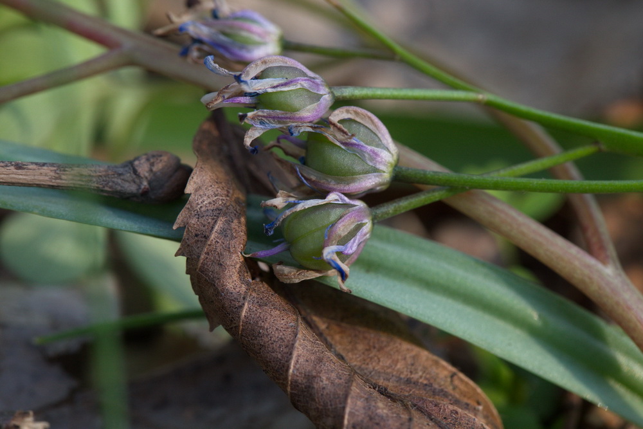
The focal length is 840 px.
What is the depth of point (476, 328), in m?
0.081
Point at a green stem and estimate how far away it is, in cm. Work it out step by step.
Position in the image: (506, 172)
Edge pixels: (371, 212), (598, 146)
Apparent size = √((598 - 371)² + (212 - 146)²) = 236 px
Real size ≈ 2.2 cm
Distance from the camera = focal length · real size / apparent size = 840 · 2.2 / 236 = 7.8 cm
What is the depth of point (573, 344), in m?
0.083
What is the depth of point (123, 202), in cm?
8.0
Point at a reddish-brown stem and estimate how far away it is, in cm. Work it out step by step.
Position in the image: (577, 200)
Edge pixels: (493, 110), (619, 268)
Apparent size = √((619 - 493)² + (268 - 110)²) = 202 px
Real size ≈ 2.3 cm
Distance from the camera = focal length · real size / apparent size = 840 · 2.3 / 202 = 9.6 cm
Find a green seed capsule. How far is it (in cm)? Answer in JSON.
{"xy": [312, 233], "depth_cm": 7.2}
